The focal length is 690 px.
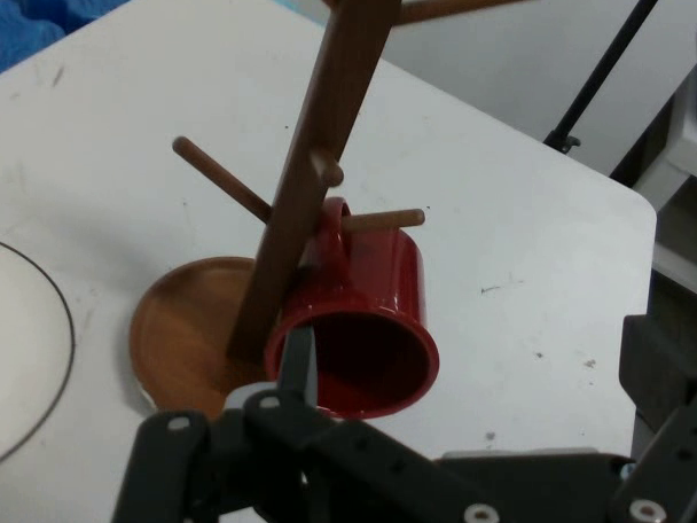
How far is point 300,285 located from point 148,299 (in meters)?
0.123

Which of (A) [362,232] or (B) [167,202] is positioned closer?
(A) [362,232]

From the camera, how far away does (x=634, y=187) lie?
1.241m

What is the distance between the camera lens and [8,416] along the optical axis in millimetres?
398

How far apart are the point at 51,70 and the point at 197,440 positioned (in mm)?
574

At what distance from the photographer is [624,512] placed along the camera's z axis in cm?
9.5

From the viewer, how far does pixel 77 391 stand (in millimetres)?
427

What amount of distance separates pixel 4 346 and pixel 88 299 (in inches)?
2.56

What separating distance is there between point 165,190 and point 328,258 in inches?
9.31

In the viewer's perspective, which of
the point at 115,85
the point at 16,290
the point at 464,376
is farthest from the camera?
the point at 115,85

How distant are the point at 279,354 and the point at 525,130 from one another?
0.971 meters

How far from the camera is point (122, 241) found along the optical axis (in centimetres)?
51.3

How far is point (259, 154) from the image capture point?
2.063 ft

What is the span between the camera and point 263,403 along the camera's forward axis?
0.445ft

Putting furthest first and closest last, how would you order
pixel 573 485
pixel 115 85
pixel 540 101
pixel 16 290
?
pixel 540 101 > pixel 115 85 > pixel 16 290 > pixel 573 485

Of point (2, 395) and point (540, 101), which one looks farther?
point (540, 101)

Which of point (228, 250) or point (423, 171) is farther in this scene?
point (423, 171)

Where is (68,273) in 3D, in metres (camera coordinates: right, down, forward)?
(-0.193, 0.008, 0.481)

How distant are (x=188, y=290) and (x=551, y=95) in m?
0.896

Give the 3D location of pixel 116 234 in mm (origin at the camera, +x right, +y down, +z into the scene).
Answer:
(-171, -20, 515)

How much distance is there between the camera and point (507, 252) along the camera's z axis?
2.148ft

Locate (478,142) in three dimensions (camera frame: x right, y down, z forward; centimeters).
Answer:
(14.3, -13.0, 76.1)

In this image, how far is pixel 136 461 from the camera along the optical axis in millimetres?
117
